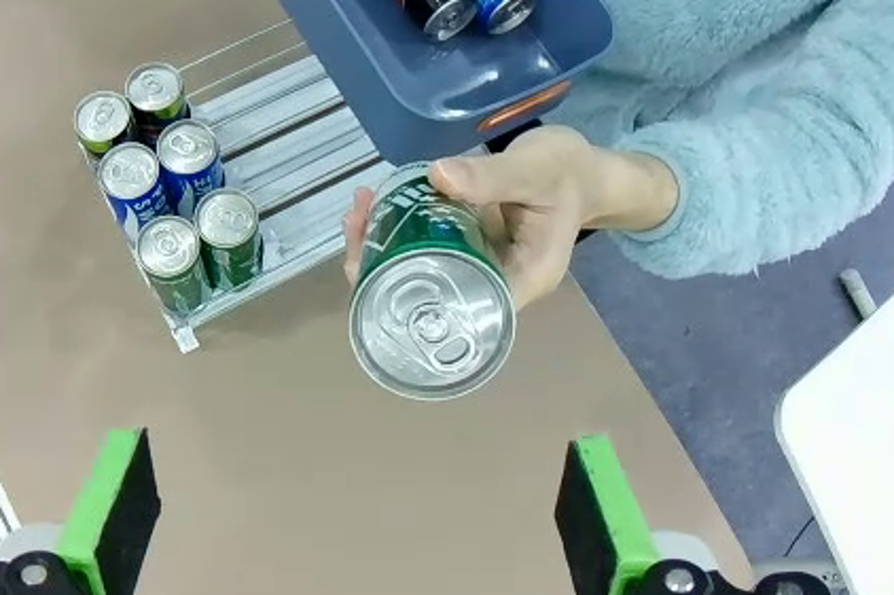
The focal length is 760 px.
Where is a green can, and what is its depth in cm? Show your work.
Position in the image: (168, 242)
Opposite edges: (144, 273), (202, 261)
Apparent size = sqrt((202 - 144)^2 + (273 - 261)^2) = 59 px
Actual size ≈ 4.8 cm
Depth = focal length * actual size / apparent size = 760 * 4.8 / 59 = 61.8 cm
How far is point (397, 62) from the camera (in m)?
0.59
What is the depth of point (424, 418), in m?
0.70
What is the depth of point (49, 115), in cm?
78.5
